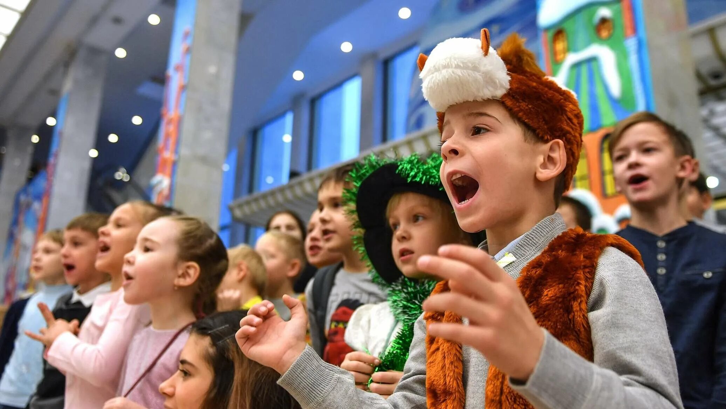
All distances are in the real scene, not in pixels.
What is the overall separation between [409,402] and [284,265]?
220cm

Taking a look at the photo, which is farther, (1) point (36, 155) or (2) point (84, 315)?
(1) point (36, 155)

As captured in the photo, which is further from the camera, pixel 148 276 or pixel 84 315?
pixel 84 315

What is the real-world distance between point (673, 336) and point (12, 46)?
10976 mm

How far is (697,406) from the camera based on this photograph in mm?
1596

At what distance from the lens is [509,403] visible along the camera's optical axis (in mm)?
883

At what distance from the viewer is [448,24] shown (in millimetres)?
9273

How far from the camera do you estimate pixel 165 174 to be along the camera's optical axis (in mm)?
5543

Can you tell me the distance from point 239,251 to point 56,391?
1.00 meters

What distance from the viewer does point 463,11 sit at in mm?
9250

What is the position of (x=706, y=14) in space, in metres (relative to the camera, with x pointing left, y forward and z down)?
(-4.22, 7.05, -2.34)

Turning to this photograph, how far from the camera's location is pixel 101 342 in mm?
2086

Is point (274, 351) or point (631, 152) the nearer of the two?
point (274, 351)

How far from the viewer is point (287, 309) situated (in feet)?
9.37

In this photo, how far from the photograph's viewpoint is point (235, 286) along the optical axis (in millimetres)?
2814

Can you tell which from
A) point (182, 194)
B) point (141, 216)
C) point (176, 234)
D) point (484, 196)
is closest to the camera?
point (484, 196)

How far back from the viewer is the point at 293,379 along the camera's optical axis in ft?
3.29

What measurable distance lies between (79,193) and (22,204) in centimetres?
335

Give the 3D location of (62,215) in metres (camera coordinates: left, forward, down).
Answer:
(5.06, 9.68, 0.19)

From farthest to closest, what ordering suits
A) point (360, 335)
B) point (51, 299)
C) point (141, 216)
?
1. point (51, 299)
2. point (141, 216)
3. point (360, 335)

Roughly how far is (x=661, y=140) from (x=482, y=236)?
864 millimetres

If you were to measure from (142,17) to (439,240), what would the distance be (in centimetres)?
913

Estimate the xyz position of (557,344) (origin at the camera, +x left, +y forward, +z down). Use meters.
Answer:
(-0.25, 0.73, 0.18)
